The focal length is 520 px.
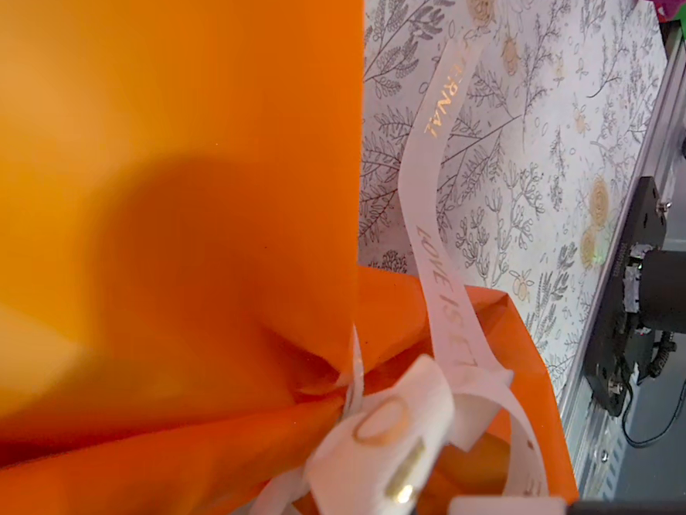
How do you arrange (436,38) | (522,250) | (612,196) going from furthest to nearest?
(612,196) → (522,250) → (436,38)

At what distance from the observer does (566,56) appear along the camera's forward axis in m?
0.345

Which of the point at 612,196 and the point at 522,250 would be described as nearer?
the point at 522,250

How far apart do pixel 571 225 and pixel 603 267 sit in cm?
7.2

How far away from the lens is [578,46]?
1.169 ft

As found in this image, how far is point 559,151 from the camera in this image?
34.4 cm

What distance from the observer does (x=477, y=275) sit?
282 millimetres

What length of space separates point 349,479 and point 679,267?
40.5cm

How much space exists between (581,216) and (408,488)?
1.116 ft

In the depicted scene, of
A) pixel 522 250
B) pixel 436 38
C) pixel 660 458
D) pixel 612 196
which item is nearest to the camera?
pixel 436 38

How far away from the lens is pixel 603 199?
0.400 metres

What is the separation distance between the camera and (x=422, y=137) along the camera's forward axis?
0.794 feet

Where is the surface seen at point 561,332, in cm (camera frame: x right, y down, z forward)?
(15.4, 4.8, 35.8)

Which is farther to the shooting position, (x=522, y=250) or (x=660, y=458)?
(x=660, y=458)

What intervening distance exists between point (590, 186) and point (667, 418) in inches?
11.60

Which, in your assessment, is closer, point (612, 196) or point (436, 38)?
point (436, 38)

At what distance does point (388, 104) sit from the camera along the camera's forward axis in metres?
0.225

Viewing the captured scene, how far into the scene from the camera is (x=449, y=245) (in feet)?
0.862

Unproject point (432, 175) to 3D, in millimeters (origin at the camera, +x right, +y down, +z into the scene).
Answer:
(44, -38, 250)

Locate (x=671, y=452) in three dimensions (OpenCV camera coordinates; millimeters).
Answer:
(351, 192, 545)

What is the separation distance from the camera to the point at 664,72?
0.504 metres

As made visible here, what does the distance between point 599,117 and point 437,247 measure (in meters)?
0.233

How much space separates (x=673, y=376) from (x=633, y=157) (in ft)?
0.798
